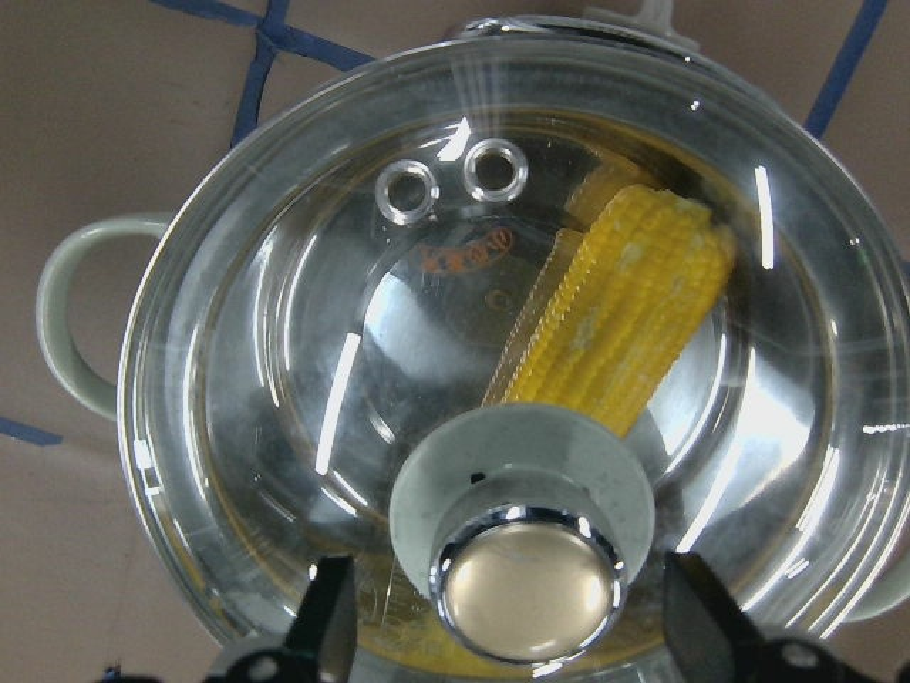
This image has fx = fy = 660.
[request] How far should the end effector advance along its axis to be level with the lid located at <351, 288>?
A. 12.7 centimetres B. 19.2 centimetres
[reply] A
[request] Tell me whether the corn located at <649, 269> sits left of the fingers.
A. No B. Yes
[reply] A
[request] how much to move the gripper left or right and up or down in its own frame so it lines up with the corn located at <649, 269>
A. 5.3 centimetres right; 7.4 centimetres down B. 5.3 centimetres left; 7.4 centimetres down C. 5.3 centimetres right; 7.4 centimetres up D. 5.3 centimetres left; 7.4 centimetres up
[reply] C
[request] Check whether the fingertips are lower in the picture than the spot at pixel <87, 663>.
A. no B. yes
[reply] A
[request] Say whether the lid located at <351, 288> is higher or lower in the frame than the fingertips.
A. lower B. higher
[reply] B
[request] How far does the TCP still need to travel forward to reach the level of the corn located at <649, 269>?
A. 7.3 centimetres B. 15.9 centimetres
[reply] A
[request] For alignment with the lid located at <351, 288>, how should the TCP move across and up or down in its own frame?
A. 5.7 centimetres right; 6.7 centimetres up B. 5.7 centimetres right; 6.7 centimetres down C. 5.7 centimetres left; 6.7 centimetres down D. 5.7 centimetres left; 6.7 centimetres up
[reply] D
